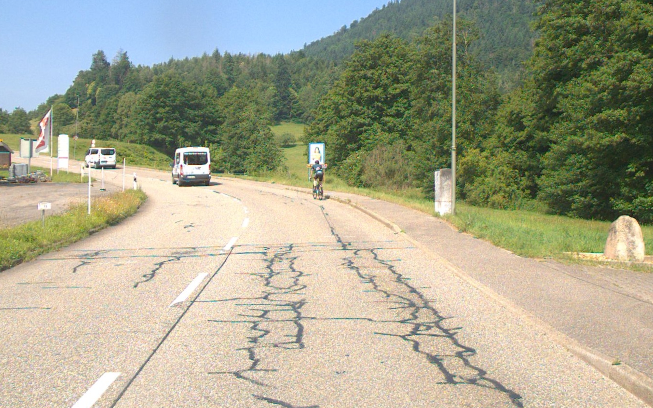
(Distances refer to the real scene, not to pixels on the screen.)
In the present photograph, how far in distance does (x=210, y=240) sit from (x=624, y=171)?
3579 centimetres

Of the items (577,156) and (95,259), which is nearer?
(95,259)

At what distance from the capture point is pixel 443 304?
8.74 metres

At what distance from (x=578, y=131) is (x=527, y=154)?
13.1m

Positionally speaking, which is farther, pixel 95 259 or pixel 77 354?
pixel 95 259

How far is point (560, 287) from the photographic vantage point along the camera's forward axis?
965 cm

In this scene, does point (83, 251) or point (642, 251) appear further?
point (83, 251)

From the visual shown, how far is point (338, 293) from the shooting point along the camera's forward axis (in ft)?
31.2

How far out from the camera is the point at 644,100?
139 ft

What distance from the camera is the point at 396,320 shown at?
7805 millimetres

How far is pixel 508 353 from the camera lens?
6418 millimetres

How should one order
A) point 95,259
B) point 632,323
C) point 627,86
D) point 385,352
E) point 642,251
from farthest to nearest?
point 627,86, point 95,259, point 642,251, point 632,323, point 385,352

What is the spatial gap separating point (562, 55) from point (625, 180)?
41.6ft

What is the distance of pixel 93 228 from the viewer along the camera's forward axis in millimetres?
20059

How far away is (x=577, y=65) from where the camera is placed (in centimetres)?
5523

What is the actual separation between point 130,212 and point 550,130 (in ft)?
137

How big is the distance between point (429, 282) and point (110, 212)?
1405 cm

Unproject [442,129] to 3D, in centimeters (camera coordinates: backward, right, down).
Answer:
(-7316, 1088, -673)

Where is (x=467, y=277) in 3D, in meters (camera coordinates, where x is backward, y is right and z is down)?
(-10.66, 1.92, 0.95)

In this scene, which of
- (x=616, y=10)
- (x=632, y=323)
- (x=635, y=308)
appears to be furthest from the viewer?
(x=616, y=10)

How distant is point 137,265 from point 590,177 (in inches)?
1639

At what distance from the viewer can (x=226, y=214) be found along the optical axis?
2509cm

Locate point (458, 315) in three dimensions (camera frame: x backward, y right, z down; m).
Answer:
(-8.02, 1.35, 1.08)
